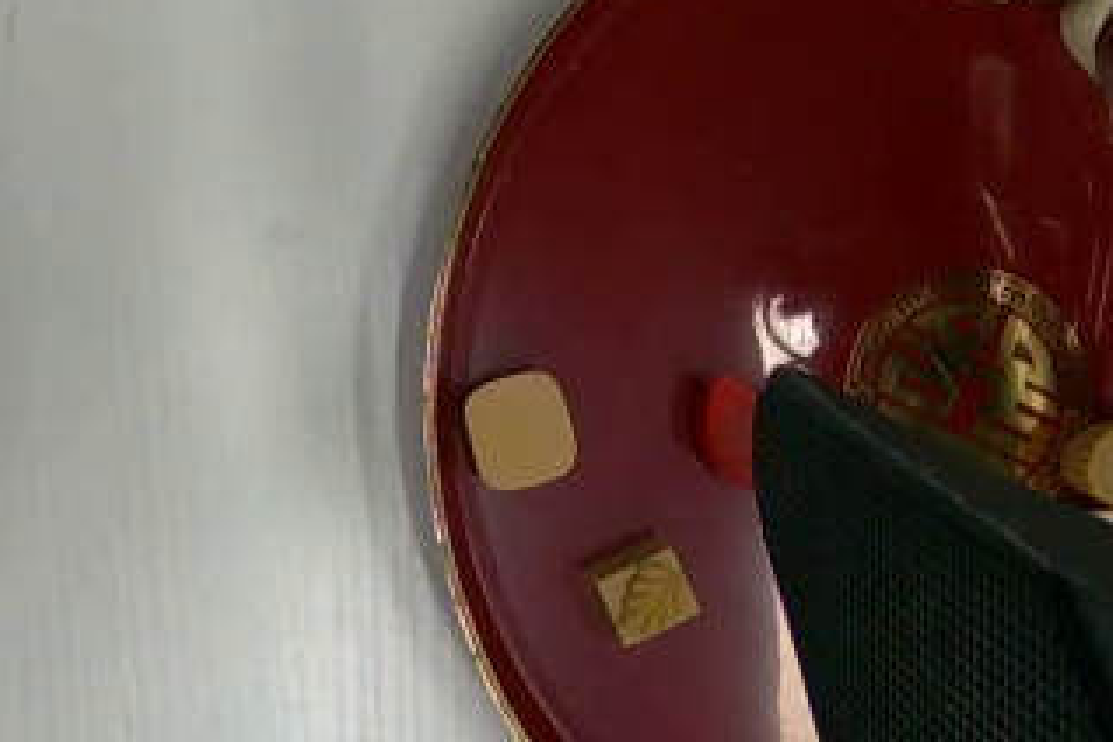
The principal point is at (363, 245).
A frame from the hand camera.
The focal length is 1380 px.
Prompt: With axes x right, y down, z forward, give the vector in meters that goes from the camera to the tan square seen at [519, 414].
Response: (0.038, 0.042, 0.339)

